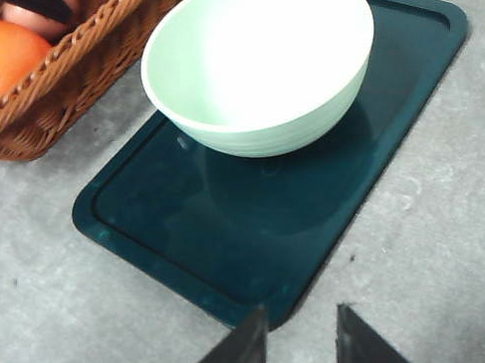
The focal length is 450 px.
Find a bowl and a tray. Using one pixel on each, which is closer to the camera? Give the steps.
Bowl: at (255, 64), depth ≈ 30.9 cm
Tray: at (237, 233), depth ≈ 26.2 cm
Comparison: 26.2 < 30.9
Answer: tray
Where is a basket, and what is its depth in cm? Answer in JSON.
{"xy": [25, 123], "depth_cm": 28.8}
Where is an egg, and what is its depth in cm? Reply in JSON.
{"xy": [47, 29], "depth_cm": 34.8}
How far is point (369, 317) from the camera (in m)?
0.230
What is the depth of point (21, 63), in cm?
29.4
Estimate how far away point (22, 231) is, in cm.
29.3
